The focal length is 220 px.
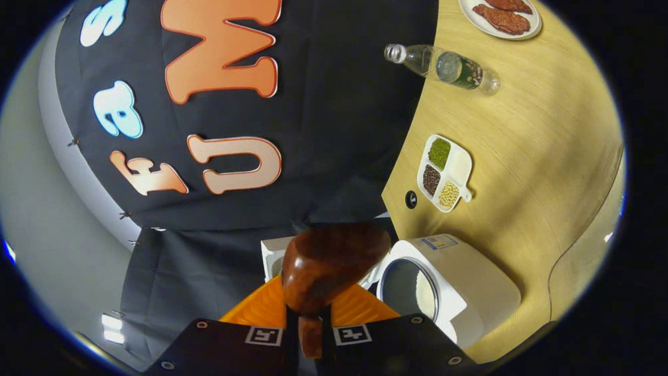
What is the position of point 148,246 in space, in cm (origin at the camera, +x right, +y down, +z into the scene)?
(-94.9, 38.2, 76.7)

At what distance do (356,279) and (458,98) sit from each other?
493 millimetres

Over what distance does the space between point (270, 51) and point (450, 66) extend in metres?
0.392

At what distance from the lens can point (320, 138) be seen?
2.035ft

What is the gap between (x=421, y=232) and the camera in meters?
0.592

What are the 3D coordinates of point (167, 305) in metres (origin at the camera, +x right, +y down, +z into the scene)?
(-0.692, 0.621, 0.584)

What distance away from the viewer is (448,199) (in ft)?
1.501

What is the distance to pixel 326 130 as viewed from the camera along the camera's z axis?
604mm

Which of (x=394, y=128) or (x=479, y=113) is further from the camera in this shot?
(x=394, y=128)

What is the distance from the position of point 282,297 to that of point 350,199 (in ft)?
2.532

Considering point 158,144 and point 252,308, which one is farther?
point 158,144

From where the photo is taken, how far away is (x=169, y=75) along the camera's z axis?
1.153 ft

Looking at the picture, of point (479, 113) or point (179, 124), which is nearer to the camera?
point (479, 113)

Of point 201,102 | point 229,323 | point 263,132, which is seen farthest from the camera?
point 263,132

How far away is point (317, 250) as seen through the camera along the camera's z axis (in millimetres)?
71

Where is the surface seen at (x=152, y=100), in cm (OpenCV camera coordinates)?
(-50.0, -27.5, 38.7)

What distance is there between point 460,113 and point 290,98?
42.2cm

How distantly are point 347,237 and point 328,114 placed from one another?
0.549 meters

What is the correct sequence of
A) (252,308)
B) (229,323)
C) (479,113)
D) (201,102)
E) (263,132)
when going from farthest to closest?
(263,132) → (201,102) → (479,113) → (252,308) → (229,323)

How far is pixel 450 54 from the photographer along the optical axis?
0.228 metres

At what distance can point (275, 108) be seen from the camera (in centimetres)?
51.3

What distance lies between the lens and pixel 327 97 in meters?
0.520

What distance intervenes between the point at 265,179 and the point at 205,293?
0.623m
